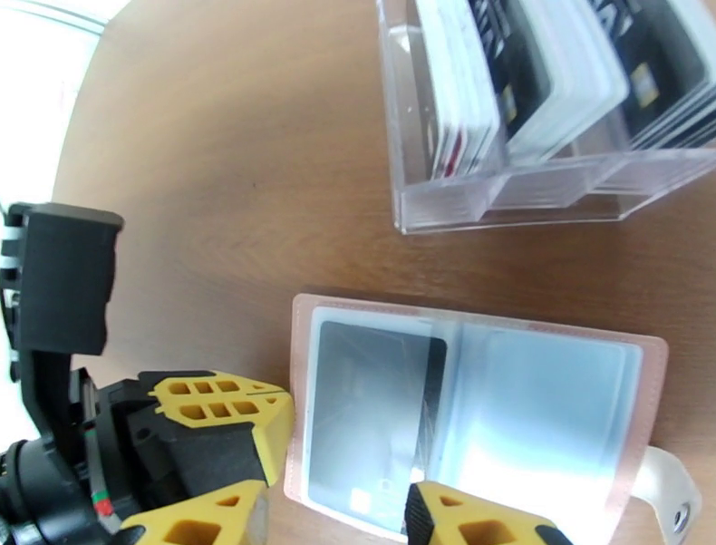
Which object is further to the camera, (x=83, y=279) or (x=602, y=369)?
(x=602, y=369)

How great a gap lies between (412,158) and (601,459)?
0.144 m

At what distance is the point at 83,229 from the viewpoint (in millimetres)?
82

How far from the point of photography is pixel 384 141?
0.530ft

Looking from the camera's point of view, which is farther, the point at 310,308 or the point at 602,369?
the point at 310,308

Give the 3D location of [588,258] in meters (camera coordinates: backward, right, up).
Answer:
(-0.120, 0.084, 0.006)

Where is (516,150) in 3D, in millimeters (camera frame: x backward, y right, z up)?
(-96, 44, 35)

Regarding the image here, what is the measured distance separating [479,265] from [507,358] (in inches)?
1.44

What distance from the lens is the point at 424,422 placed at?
14.2 cm

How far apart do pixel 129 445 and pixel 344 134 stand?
0.160 m

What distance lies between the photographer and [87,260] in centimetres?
8.4

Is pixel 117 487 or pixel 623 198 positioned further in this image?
pixel 623 198

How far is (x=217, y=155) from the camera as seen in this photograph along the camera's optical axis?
0.212m

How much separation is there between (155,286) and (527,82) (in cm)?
24.4

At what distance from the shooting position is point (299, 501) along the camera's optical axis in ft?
0.561

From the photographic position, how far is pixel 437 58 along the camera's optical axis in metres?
0.092

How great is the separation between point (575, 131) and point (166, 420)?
0.160 metres

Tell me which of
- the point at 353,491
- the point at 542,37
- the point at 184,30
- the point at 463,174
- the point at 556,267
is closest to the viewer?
the point at 542,37

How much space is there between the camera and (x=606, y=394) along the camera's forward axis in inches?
4.38

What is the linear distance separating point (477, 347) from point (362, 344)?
4.8 cm

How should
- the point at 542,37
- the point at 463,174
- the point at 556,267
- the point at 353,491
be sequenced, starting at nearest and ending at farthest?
the point at 542,37
the point at 463,174
the point at 556,267
the point at 353,491

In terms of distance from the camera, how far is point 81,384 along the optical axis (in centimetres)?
13.3

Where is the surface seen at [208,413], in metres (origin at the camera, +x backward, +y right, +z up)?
(-0.129, -0.056, -0.052)
